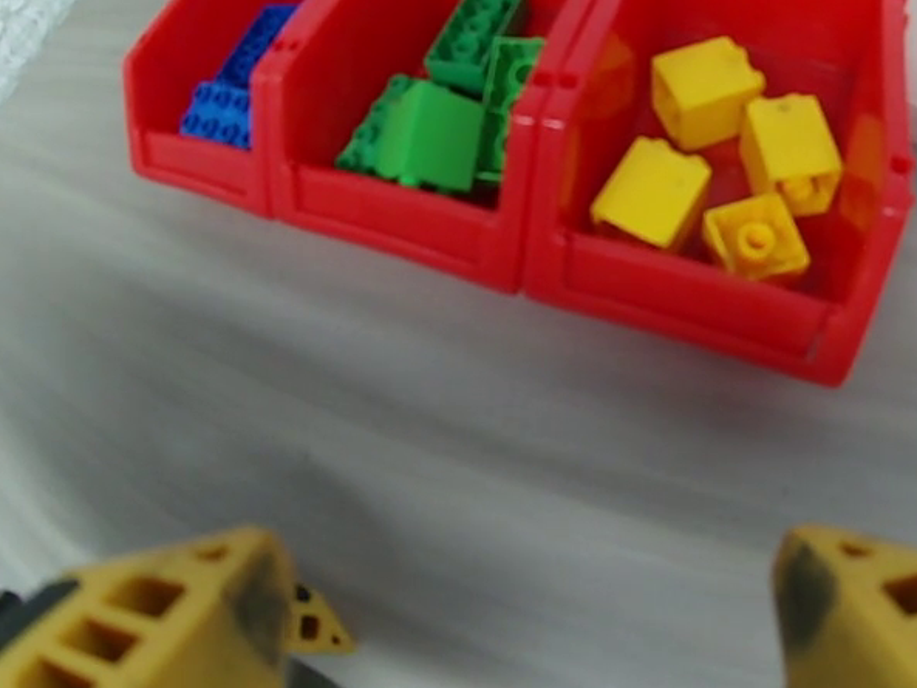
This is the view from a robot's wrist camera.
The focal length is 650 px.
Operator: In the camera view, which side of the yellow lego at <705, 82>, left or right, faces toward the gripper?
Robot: left
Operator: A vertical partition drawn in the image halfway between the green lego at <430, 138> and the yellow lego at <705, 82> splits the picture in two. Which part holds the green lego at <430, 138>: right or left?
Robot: left
